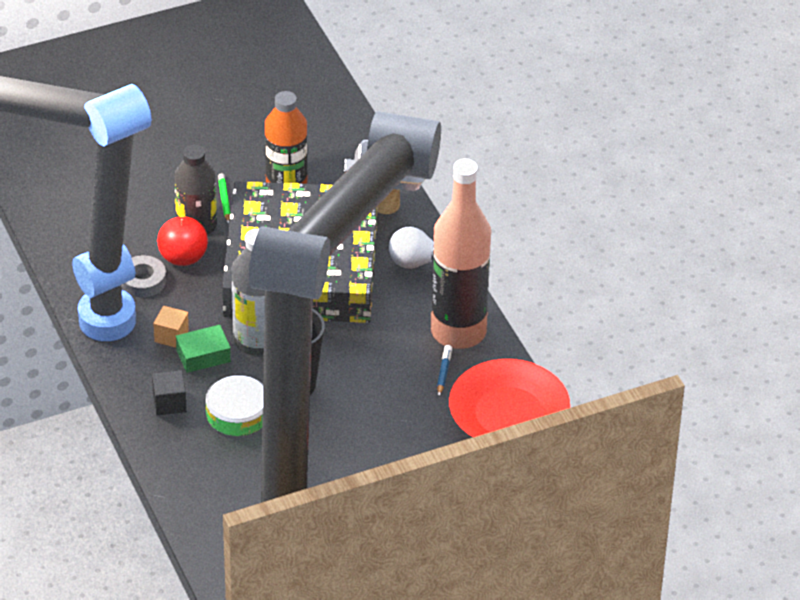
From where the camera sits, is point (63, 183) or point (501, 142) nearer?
point (63, 183)

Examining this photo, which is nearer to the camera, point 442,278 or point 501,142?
point 442,278

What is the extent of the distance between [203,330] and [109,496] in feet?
3.168

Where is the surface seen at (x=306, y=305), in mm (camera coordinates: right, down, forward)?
(-107, 6, 3673)

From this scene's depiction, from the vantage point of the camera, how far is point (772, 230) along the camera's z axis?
5.732 m

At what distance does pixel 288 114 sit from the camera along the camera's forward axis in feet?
14.785

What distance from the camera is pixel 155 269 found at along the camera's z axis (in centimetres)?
445.3

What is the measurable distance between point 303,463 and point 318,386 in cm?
50.6

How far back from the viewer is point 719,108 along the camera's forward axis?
234.78 inches

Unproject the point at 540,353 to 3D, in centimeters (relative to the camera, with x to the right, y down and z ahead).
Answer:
(24.1, 9.2, 550.6)

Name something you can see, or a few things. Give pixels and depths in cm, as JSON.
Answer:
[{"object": "pencil", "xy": [224, 196], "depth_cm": 457.6}, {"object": "plate", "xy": [505, 395], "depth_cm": 431.4}]

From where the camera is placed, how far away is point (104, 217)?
4202mm

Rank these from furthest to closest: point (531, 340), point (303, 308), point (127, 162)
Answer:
point (531, 340) > point (127, 162) > point (303, 308)

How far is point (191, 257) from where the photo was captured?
445.4cm

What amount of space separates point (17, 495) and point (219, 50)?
0.896m

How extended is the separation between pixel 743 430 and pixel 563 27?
1.075 m

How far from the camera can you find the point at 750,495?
528.3 centimetres

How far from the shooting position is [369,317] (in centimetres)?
440.5
